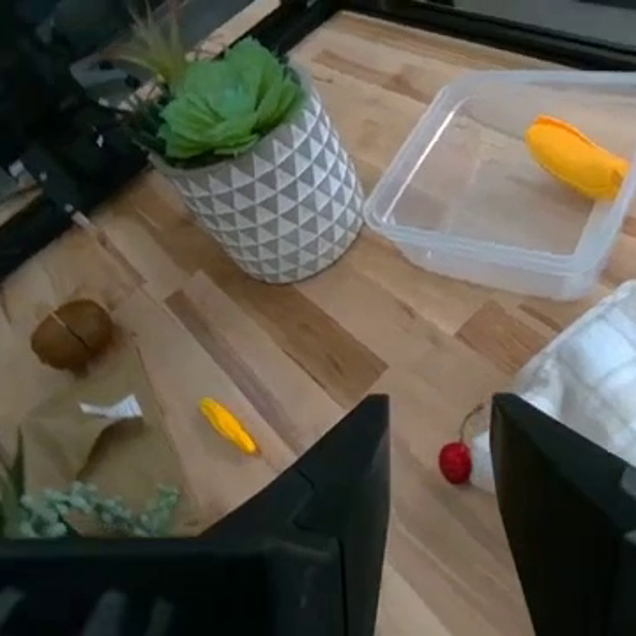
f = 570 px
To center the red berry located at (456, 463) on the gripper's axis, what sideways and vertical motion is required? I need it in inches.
The in-plane displacement from the gripper axis to the red berry located at (456, 463) amounts to 1.0 in right and 5.3 in down.

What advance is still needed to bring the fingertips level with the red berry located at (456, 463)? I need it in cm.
Ignoring sideways offset, the red berry located at (456, 463) is ahead of the fingertips along the tool axis by 18.0 cm.

